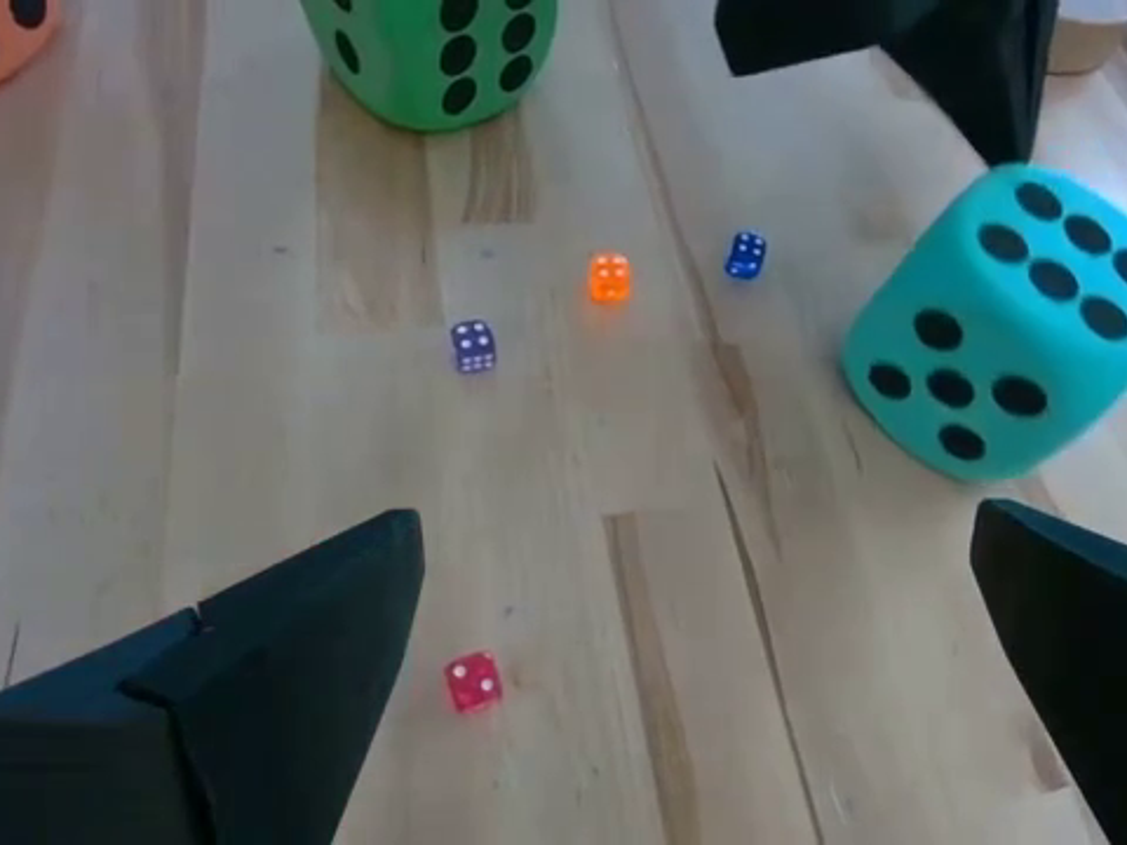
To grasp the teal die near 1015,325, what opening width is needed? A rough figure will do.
10 cm
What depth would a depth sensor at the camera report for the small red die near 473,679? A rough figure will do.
21 cm
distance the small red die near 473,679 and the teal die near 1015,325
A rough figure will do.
19 cm
